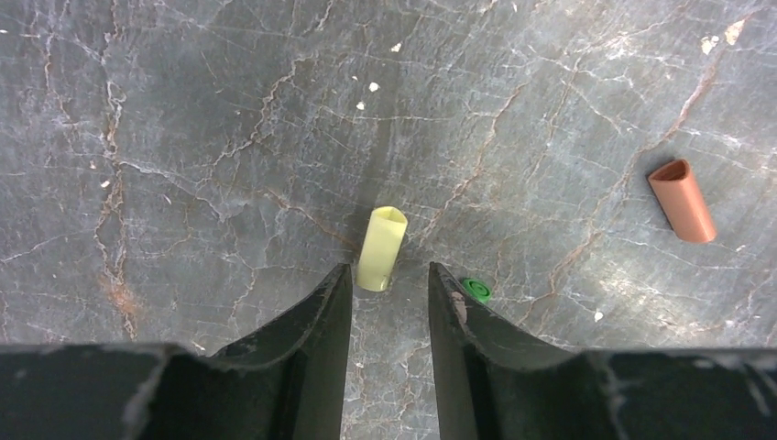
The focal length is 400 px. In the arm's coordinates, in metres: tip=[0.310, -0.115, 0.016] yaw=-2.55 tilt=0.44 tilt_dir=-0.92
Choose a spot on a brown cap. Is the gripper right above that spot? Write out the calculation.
Brown cap: at (673, 181)
Going straight down, the gripper lands at: (389, 270)
Error right in the picture ~ 0.095 m
Error up in the picture ~ 0.036 m
Picture right, in the arm's axes = (cos(yaw), sin(yaw)) = (cos(-2.55), sin(-2.55)) = (-0.830, -0.558)
Picture up, in the arm's axes = (-sin(yaw), cos(yaw)) = (0.558, -0.830)
Move = error right * picture right + error up * picture up = 0.095 * (-0.830, -0.558) + 0.036 * (0.558, -0.830) = (-0.059, -0.083) m
New position = tip + move = (0.310, -0.115) + (-0.059, -0.083) = (0.251, -0.198) m
Distance to move = sqrt((-0.059)**2 + (-0.083)**2) = 0.102 m
Lined up (within 0.02 m)? 0.102 >= 0.02, so no
